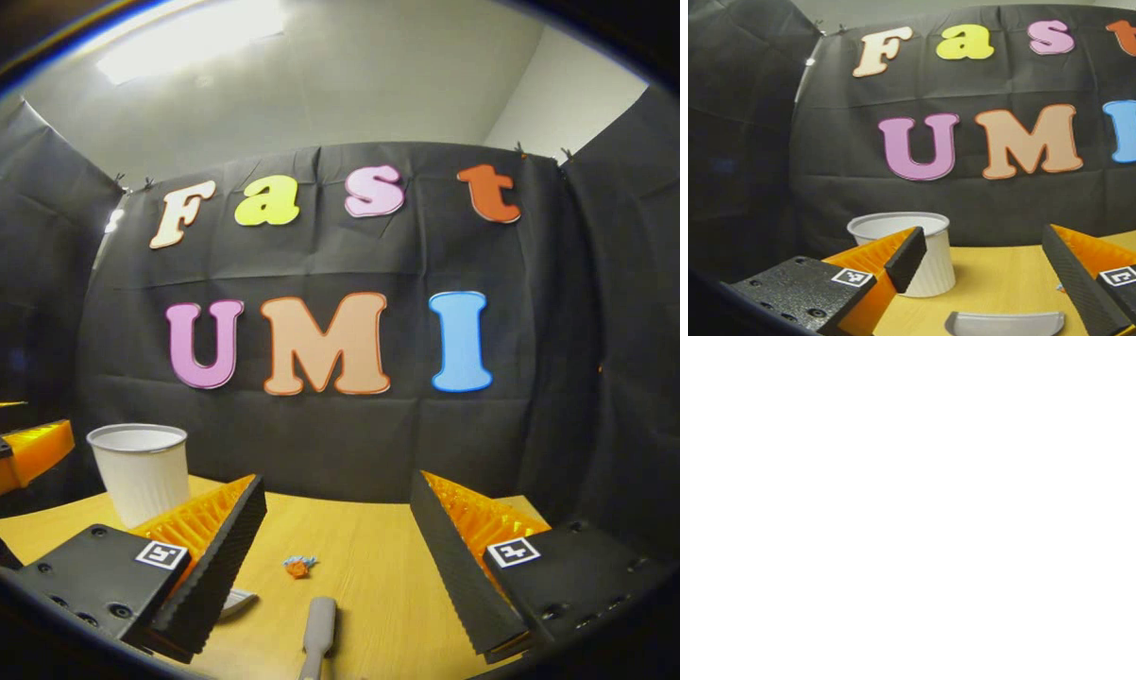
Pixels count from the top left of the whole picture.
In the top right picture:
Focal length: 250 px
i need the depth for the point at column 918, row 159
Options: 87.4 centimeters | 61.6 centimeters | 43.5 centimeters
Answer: 87.4 centimeters
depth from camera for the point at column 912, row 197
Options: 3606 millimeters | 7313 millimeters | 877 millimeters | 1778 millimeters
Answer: 877 millimeters
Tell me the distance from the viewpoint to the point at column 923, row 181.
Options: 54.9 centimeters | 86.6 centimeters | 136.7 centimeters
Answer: 86.6 centimeters
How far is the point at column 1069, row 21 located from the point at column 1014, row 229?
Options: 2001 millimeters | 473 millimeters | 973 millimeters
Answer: 973 millimeters
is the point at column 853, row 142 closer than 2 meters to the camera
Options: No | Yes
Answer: Yes
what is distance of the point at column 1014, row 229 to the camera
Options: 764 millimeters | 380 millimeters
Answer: 764 millimeters
